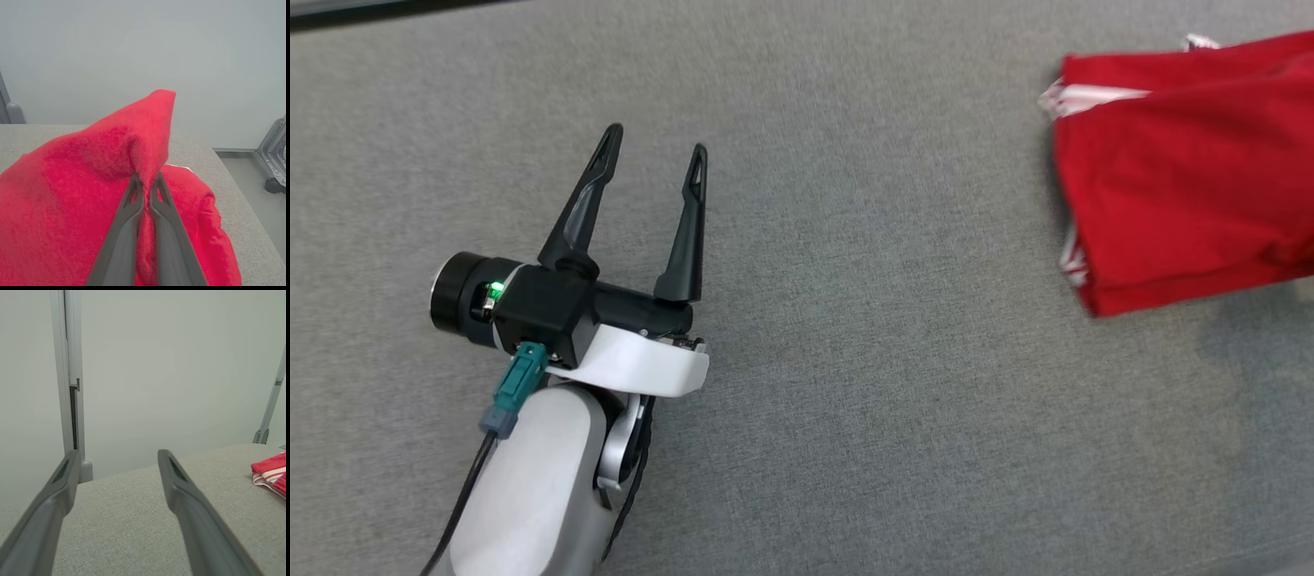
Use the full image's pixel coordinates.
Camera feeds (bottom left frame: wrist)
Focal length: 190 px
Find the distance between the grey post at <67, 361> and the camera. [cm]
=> 51.8 centimeters.
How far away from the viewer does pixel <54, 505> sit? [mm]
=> 67 millimeters.
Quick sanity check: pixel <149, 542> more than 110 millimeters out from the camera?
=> Yes.
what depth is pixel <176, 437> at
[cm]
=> 82.3 centimeters.
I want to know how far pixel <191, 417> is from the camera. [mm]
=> 826 millimeters.
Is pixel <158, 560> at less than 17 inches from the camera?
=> Yes.
